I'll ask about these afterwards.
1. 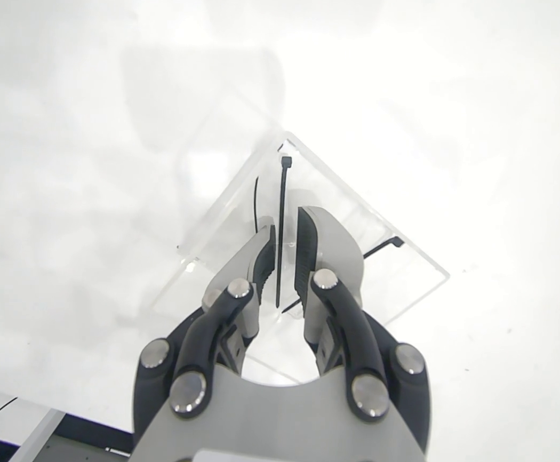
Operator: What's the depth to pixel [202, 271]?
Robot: Roughly 14.4 centimetres.
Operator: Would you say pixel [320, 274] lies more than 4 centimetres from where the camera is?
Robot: yes
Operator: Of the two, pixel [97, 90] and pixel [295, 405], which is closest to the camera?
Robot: Pixel [295, 405] is nearer.
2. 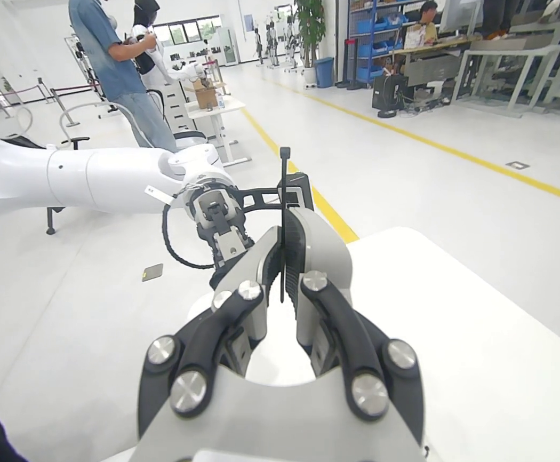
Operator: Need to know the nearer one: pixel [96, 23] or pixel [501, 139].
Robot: Going with pixel [96, 23].
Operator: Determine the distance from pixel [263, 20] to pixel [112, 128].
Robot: 444.6 centimetres or so.
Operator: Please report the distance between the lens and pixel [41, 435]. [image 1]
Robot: Roughly 41.3 centimetres from the viewpoint.
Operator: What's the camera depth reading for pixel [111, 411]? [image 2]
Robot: It's about 100.8 centimetres away.
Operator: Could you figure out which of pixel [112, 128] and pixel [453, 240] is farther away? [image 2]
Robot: I think pixel [112, 128].
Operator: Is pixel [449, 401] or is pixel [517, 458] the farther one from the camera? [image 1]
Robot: Pixel [517, 458] is more distant.
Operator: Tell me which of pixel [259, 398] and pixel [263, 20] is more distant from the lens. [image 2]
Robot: Pixel [263, 20] is the farther one.
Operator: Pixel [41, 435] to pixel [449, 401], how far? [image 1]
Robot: roughly 61.9 centimetres
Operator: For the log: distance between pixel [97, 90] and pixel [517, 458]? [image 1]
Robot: Approximately 49.4 centimetres.
